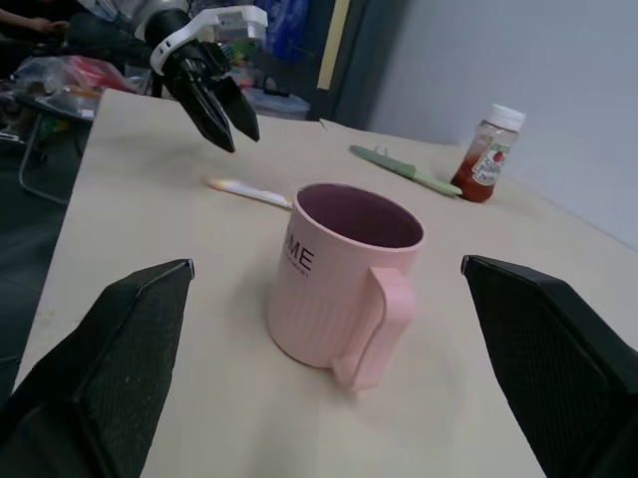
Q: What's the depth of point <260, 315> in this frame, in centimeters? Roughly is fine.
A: 28
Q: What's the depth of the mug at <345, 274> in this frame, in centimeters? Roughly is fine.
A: 21
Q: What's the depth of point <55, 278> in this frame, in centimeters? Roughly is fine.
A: 25
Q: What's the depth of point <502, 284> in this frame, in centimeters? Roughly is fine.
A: 8
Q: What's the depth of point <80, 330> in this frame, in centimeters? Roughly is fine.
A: 6
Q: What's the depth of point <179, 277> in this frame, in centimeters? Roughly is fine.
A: 9
